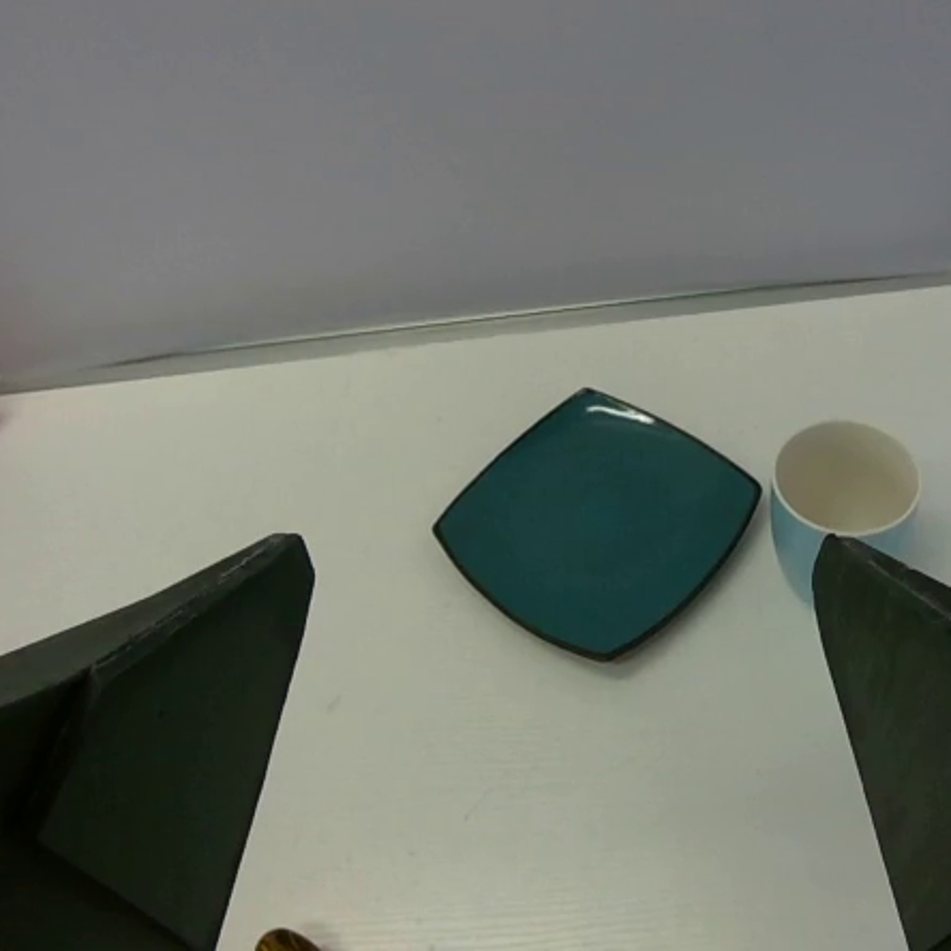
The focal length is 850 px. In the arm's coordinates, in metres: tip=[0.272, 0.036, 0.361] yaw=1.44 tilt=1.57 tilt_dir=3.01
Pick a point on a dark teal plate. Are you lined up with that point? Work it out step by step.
Dark teal plate: pixel (598, 523)
Where the gripper would land if it went straight down: (680, 946)
Gap right in the picture ≈ -0.033 m
Gap up in the picture ≈ 0.253 m
Picture right, in the arm's axes = (cos(yaw), sin(yaw)) = (cos(1.44), sin(1.44)) = (0.130, 0.991)
Picture up, in the arm's axes = (-sin(yaw), cos(yaw)) = (-0.991, 0.130)
Move = gap right × picture right + gap up × picture up = -0.033 × (0.130, 0.991) + 0.253 × (-0.991, 0.130) = (-0.255, 0.000) m
New position = tip + move = (0.272, 0.036) + (-0.255, 0.000) = (0.017, 0.036) m
Distance to move = √((-0.255)² + 0.000²) = 0.255 m
Lined up (within 0.02 m)? 0.255 ≥ 0.02, so no
